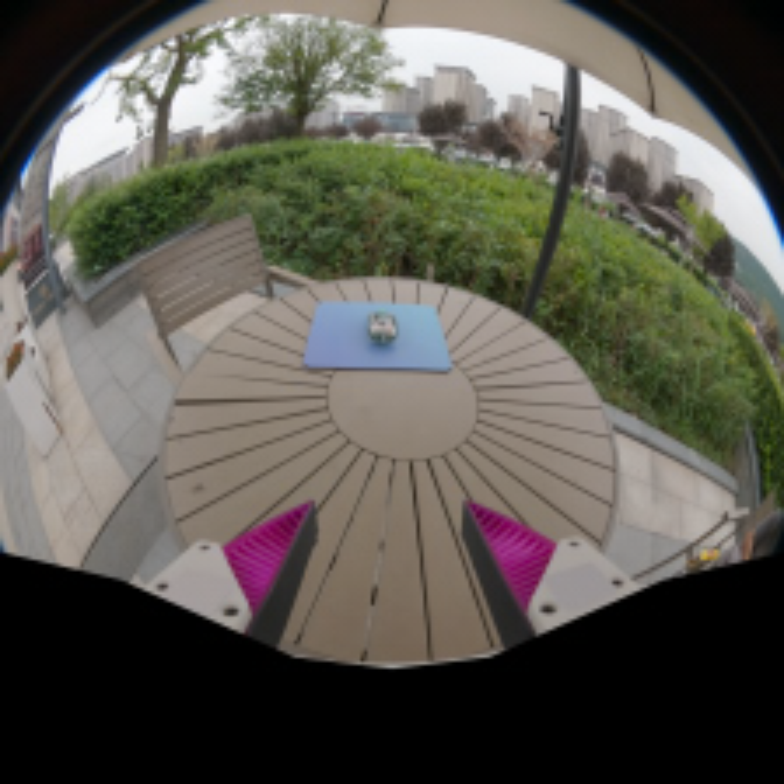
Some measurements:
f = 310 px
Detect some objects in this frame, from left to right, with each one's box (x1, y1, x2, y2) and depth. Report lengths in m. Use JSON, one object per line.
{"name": "wooden bench", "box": [133, 214, 312, 364], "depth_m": 0.811}
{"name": "blue mat", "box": [304, 301, 452, 371], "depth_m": 0.575}

